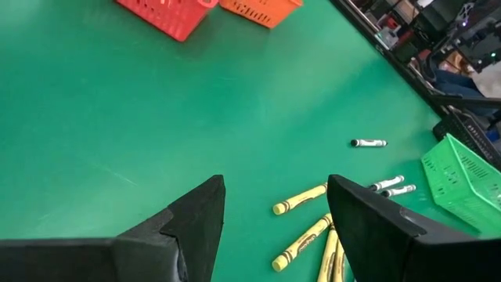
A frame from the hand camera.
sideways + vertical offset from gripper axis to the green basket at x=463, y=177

right: 272 mm / down: 103 mm

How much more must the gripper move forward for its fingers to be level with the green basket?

205 mm

